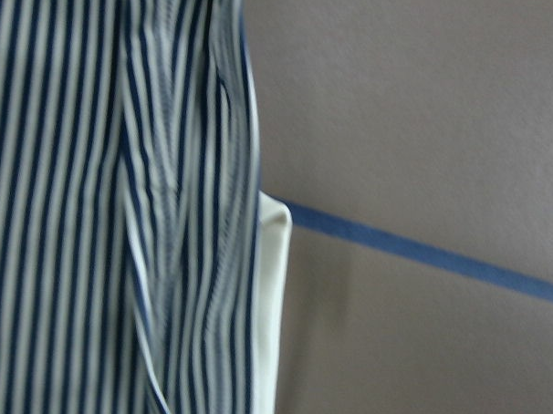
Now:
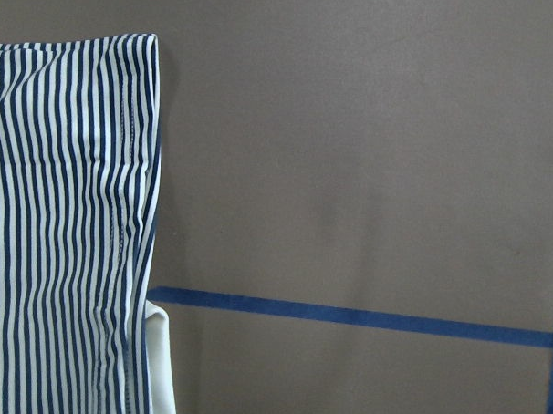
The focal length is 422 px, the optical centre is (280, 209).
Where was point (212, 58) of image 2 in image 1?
out of view
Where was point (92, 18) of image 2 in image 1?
out of view
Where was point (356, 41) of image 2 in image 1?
out of view
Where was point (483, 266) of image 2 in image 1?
out of view
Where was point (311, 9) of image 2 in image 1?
out of view
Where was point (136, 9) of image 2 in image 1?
out of view
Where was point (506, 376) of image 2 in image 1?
out of view
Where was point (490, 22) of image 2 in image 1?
out of view
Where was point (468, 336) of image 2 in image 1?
out of view
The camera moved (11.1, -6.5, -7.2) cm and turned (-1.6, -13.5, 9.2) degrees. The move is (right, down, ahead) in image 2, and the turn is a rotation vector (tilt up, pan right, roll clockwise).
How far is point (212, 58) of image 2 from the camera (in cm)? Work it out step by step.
Same point in image 1: out of view, so can't triangulate
Depth by eye ≈ 27.2 cm
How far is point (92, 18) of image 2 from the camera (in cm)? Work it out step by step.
Same point in image 1: out of view, so can't triangulate
Depth by eye ≈ 27.1 cm
